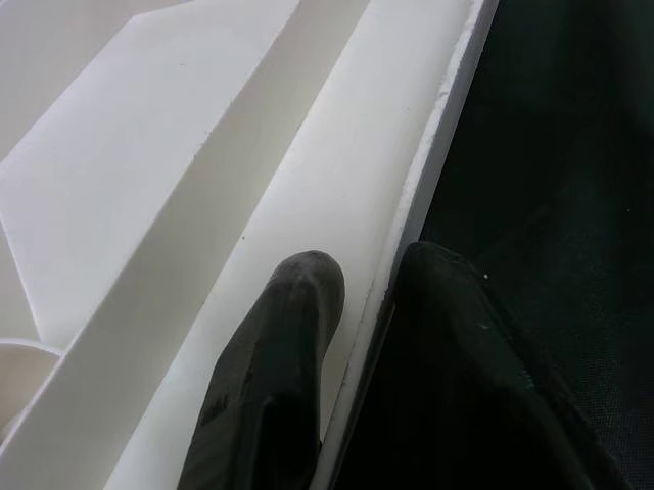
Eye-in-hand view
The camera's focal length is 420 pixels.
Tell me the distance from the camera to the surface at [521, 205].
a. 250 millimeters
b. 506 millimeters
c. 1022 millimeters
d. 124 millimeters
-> d.
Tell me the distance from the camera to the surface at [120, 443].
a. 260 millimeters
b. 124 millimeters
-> b.
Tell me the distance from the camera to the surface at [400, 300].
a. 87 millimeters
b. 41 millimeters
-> a.
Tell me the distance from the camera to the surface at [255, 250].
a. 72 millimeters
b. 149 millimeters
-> b.
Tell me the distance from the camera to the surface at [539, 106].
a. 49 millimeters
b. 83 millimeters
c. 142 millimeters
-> c.
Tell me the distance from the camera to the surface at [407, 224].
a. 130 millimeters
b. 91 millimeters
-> b.
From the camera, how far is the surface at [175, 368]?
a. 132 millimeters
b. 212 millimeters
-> a.
